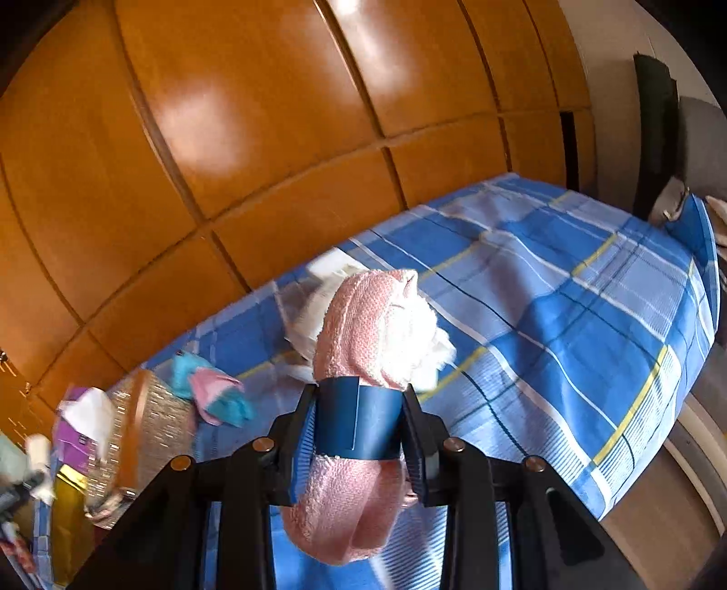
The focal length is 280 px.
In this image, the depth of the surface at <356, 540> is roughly 76 mm.
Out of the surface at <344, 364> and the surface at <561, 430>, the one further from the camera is the surface at <561, 430>.
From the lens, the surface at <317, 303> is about 301 mm away.
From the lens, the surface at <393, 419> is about 96 mm away.
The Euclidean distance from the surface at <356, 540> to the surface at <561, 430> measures 175 mm.
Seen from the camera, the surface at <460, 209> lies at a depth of 485 mm.
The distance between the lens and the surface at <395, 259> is 428 mm.
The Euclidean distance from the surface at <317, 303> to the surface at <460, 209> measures 358 mm.
